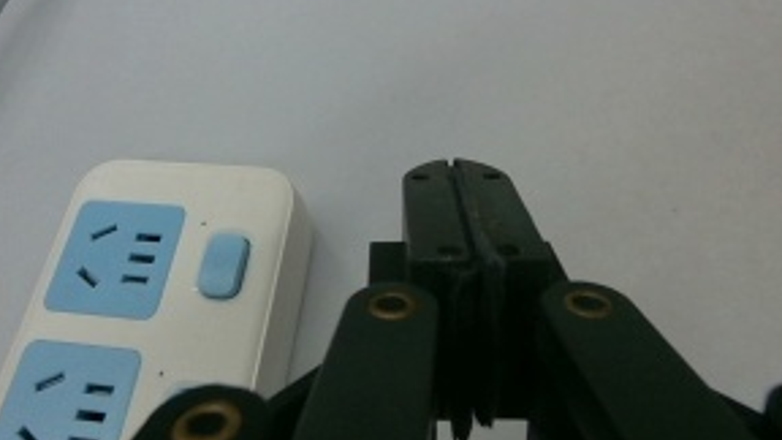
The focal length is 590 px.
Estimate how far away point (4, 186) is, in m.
0.22
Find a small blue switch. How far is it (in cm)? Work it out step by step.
Location: (226, 253)
Edges: (215, 296), (233, 234)
Size in the image = sqrt((233 - 215)^2 + (296 - 234)^2) = 65 px
Actual size: about 1.8 cm
Distance from the camera = focal length * actual size / size in the image = 590 * 1.8 / 65 = 16.3 cm
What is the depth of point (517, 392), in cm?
8.0
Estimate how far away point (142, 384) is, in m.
0.15
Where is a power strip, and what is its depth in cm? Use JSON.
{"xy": [161, 313], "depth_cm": 16.0}
